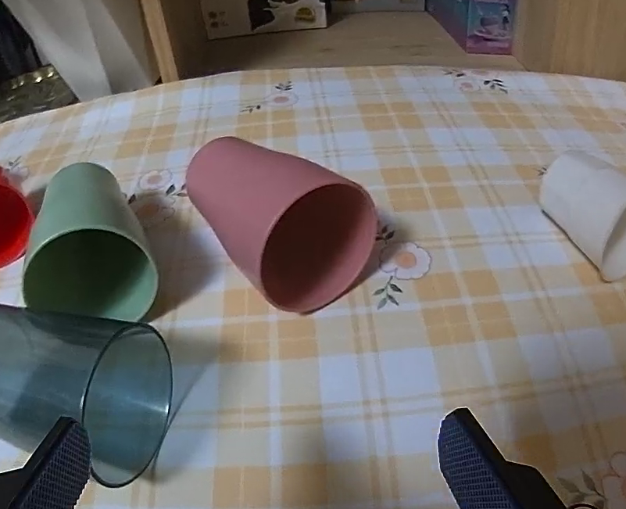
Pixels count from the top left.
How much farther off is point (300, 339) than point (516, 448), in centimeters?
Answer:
About 4.9 cm.
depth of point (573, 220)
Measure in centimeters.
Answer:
About 25.8 cm.
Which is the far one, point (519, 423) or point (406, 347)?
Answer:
Point (406, 347).
